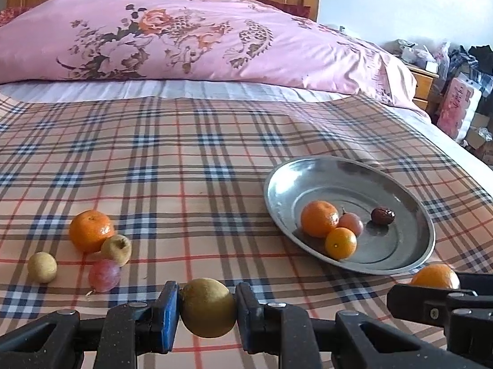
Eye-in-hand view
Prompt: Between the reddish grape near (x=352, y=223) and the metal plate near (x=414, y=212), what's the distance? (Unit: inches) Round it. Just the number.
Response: 4

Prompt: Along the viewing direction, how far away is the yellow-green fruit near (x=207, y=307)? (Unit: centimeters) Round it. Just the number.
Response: 13

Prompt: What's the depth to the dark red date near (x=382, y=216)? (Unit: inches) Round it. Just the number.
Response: 14

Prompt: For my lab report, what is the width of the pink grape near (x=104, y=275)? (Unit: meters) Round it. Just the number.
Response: 0.03

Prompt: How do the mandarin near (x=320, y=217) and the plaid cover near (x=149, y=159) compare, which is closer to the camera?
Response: mandarin

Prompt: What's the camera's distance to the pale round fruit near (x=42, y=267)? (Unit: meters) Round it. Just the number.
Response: 0.26

